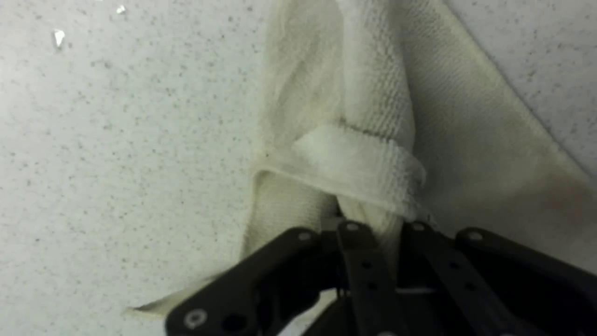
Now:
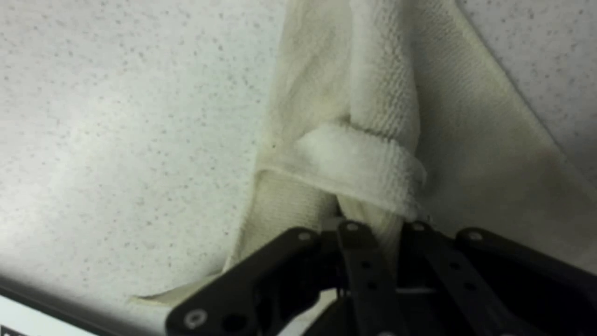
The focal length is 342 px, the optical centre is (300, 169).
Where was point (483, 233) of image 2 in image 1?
on the gripper
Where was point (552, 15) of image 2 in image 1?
[236, 126]
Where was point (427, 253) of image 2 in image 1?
on the gripper
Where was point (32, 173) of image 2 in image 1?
out of view
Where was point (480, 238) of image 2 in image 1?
on the gripper
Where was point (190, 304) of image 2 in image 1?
on the gripper
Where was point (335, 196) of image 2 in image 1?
moved
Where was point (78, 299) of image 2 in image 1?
out of view
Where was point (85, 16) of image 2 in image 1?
out of view
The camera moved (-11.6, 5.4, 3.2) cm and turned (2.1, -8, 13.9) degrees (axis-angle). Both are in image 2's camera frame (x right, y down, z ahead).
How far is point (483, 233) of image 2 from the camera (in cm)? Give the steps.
Match in image 1: it moves with the camera, so can't triangulate
Depth by eye ≈ 12.0 cm
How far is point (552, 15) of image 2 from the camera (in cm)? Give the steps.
Match in image 1: (236, 126)
Lens distortion: small
Without the rotation = (236, 126) rotated by (-2.1, 8, -13.9) degrees = (277, 150)
Parallax in x = 277 − 552 = -275 px
Pixels from centre = 277 − 300 = -23 px
Depth = (focal length × move right − pixels from centre × move ahead) ÷ parallax = (342 × (-11.6) − (-23) × 3.2) ÷ (-275) = (-3967.2 − (-73.6)) ÷ (-275) = -3893.6 ÷ (-275) = 14.2 cm
